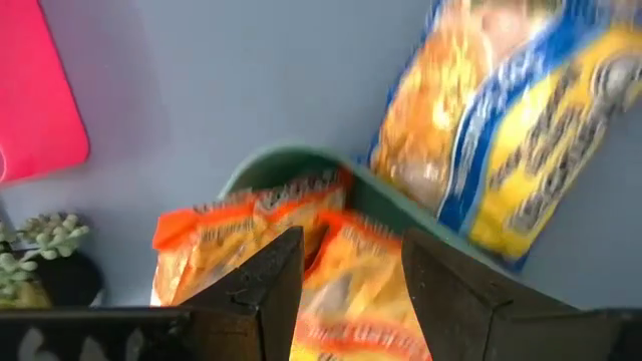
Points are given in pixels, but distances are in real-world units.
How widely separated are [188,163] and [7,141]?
0.114 m

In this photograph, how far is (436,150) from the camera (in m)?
0.173

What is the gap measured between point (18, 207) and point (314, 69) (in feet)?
1.085

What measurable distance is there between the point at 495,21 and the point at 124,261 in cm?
33.5

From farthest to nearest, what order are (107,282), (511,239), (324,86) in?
(107,282) → (324,86) → (511,239)

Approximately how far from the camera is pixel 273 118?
0.753 ft

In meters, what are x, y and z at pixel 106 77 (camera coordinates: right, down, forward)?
(-0.177, -0.086, 0.262)

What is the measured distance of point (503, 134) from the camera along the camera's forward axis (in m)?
0.161

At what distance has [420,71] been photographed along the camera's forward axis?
0.172 m

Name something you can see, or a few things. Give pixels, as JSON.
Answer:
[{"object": "orange packets", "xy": [260, 241]}]

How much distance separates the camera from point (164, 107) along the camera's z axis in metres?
0.252

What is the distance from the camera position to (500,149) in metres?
0.163

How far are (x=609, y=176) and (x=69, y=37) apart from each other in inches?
15.63

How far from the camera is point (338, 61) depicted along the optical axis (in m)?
0.210

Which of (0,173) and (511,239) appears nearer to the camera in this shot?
(511,239)

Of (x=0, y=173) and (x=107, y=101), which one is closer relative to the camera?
(x=0, y=173)

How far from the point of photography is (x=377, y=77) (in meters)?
0.205

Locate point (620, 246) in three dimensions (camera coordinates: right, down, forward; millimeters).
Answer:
(171, 36, 186)
